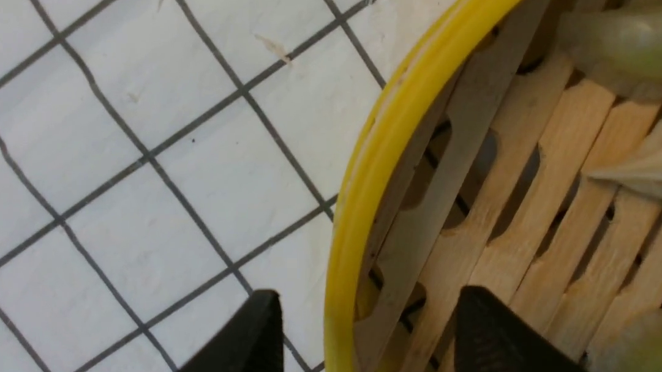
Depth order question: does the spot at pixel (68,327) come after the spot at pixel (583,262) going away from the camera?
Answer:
Yes
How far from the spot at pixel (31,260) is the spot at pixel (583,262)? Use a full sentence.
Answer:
The estimated distance from the spot at pixel (31,260) to the spot at pixel (583,262) is 7.4 inches.
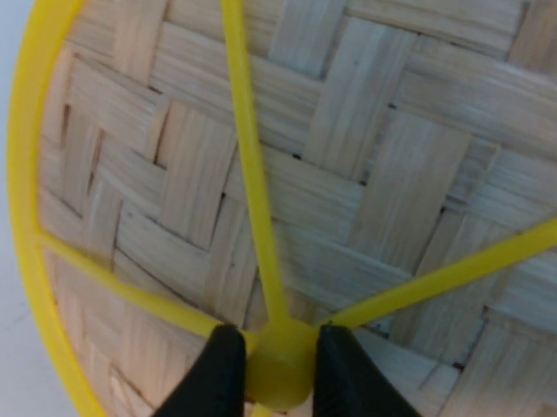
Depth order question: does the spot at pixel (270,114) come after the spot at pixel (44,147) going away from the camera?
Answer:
No
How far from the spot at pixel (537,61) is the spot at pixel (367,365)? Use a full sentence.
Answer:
The estimated distance from the spot at pixel (537,61) to the spot at pixel (367,365) is 2.2 inches.
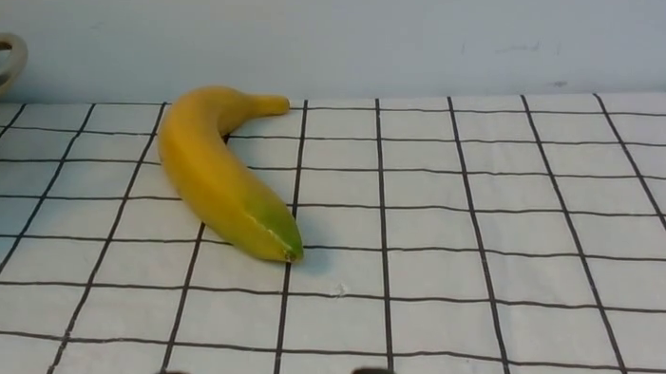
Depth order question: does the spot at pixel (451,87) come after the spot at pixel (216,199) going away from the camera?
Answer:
Yes
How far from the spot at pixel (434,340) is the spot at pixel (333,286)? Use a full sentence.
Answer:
The estimated distance from the spot at pixel (434,340) to the spot at pixel (333,286) is 2.2 inches.
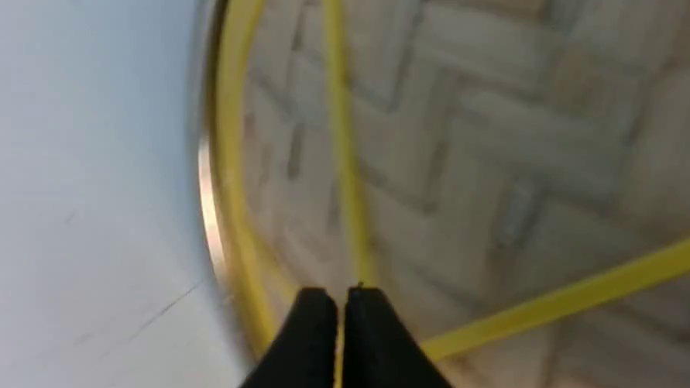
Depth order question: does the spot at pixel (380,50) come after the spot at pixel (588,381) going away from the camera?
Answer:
Yes
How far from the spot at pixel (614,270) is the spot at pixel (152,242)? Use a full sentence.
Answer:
The estimated distance from the spot at pixel (614,270) to the spot at pixel (152,242) is 6.3 inches.
